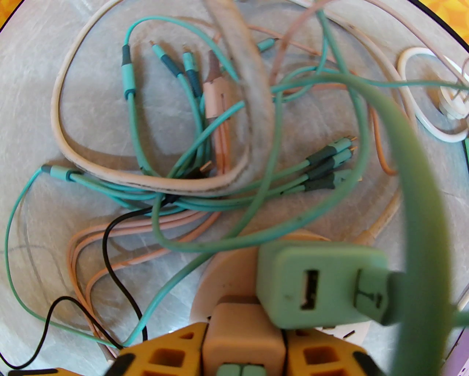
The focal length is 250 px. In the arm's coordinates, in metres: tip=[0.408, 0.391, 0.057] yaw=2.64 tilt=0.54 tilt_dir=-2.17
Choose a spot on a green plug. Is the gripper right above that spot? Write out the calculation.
Green plug: at (318, 282)
Going straight down, the gripper lands at: (241, 324)
Error right in the image ≈ 0.020 m
Error up in the image ≈ 0.026 m
Image right, in the arm's axes = (cos(yaw), sin(yaw)) = (cos(2.64), sin(2.64)) = (-0.877, 0.481)
Image up, in the arm's axes = (-sin(yaw), cos(yaw)) = (-0.481, -0.877)
Move = error right · image right + error up · image up = 0.020 · (-0.877, 0.481) + 0.026 · (-0.481, -0.877) = (-0.030, -0.013) m
Goal = tip + move = (0.408, 0.391) + (-0.030, -0.013) = (0.378, 0.378) m
Distance to move = √((-0.030)² + (-0.013)²) = 0.033 m
Lined up (within 0.02 m)? 0.033 ≥ 0.02, so no
